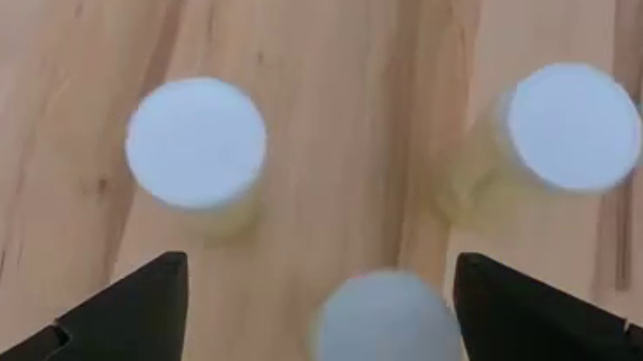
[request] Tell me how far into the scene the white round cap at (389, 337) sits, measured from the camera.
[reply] 99 millimeters
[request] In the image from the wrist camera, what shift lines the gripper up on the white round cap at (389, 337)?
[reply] right: 9 millimeters and down: 5 millimeters
